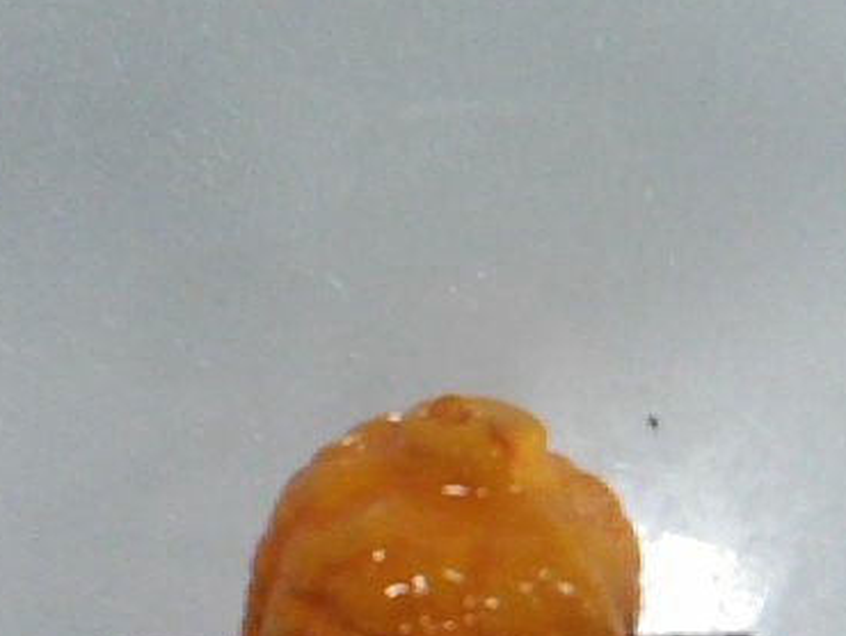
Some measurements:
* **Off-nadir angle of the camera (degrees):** 10°
